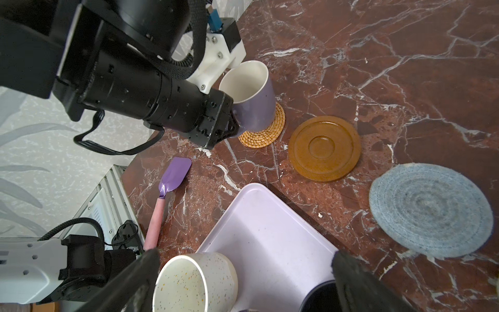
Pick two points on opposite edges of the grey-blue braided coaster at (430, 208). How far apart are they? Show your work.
True size ≈ 10.4 cm
Opposite edges: (417, 251), (445, 167)
Apparent size = sqrt((445 - 417)^2 + (251 - 167)^2) = 89 px
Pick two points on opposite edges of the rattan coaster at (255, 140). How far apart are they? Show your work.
True size ≈ 9.6 cm
Opposite edges: (247, 146), (284, 113)
Apparent size = sqrt((284 - 247)^2 + (146 - 113)^2) = 50 px
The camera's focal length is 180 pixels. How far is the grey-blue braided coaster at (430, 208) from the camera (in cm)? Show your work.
Depth = focal length * true size / apparent size = 180 * 10.4 / 89 = 21.0 cm
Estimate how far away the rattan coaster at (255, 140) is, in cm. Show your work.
Depth = focal length * true size / apparent size = 180 * 9.6 / 50 = 34.6 cm
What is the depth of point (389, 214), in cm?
22.8
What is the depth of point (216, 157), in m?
0.395
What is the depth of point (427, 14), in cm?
29.6
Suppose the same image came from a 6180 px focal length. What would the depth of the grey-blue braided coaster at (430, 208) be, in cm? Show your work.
Depth = focal length * true size / apparent size = 6180 * 10.4 / 89 = 722.2 cm
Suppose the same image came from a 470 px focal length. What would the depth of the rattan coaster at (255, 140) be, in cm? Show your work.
Depth = focal length * true size / apparent size = 470 * 9.6 / 50 = 90.2 cm
